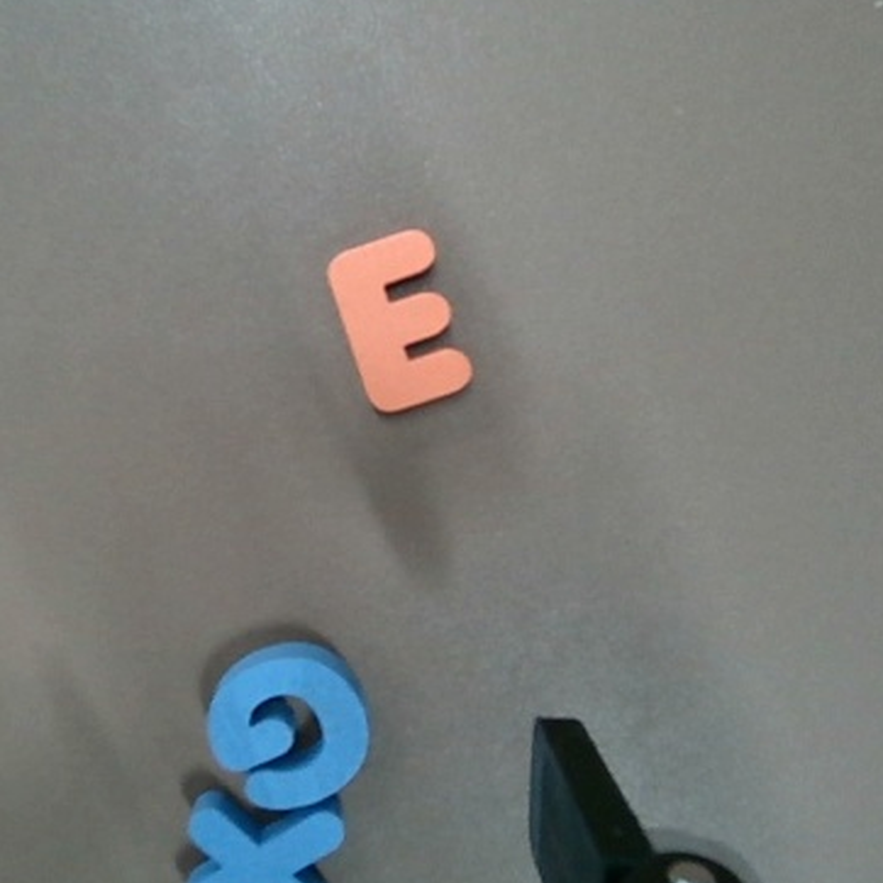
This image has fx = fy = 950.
- Which of the blue X-shaped letter at <262, 864> or the orange letter at <401, 381> survives longer if the picture is cropped downward from its top?
- The blue X-shaped letter
- Counting the blue X-shaped letter at <262, 864> and the orange letter at <401, 381>, how many lie further right in the image than the orange letter at <401, 381>: one or none?
- None
- Suppose the picture is shown in a mirror. Does the blue X-shaped letter at <262, 864> then appear on the left?
- No
